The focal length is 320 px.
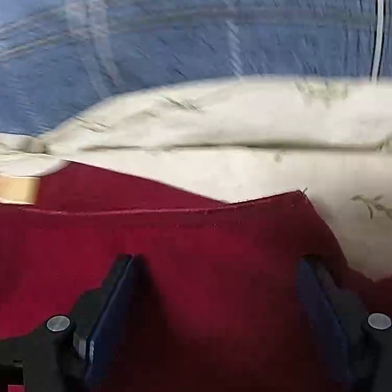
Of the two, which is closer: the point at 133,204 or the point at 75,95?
the point at 133,204

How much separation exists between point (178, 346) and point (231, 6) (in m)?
0.136

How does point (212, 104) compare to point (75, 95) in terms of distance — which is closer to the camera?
point (212, 104)

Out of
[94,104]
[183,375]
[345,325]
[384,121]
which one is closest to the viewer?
[345,325]

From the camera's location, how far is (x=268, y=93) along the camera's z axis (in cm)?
13.7

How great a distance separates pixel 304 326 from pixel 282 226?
3.9 cm

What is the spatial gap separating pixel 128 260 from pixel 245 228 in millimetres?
45

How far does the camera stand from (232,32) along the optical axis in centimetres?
12.8

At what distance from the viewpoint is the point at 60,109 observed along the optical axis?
0.614ft

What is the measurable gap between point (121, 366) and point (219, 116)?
113mm

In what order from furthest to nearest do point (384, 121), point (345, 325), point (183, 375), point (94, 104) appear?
point (94, 104) > point (384, 121) > point (183, 375) > point (345, 325)

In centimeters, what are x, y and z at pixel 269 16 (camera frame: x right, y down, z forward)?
(3.1, -7.7, 11.8)

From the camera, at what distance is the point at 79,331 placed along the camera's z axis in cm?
7.6

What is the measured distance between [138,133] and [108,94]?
3.2 centimetres

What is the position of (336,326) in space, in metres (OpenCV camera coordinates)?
(0.037, 0.035, 0.074)

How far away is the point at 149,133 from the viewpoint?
0.155m

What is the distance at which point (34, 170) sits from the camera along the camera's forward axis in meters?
0.169

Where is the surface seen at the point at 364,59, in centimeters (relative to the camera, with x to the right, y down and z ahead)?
(7.4, -6.0, 11.8)

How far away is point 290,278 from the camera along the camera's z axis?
106 millimetres

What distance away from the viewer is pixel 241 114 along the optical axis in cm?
14.2

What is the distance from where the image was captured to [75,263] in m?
0.122

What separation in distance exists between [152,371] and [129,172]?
0.092 metres

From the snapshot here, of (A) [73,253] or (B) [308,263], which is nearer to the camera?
(B) [308,263]
